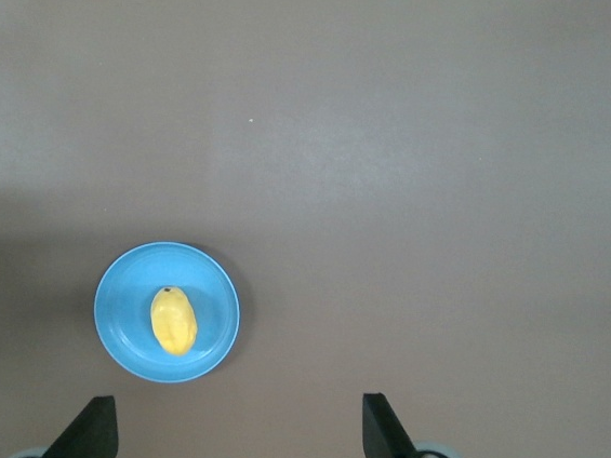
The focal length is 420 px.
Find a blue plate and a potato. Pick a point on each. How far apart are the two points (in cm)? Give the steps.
Blue plate: at (119, 313), depth ≈ 58.2 cm
Potato: at (173, 320), depth ≈ 53.0 cm
Difference in the image plane ≈ 8.7 cm
Depth difference = 58.2 - 53.0 = 5.2 cm
Straight-line distance = √(difference in the image plane² + depth difference²) = √(8.7² + 5.2²) = 10.1 cm
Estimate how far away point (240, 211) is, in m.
0.569
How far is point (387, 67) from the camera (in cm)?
54.2
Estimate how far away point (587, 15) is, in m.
0.533
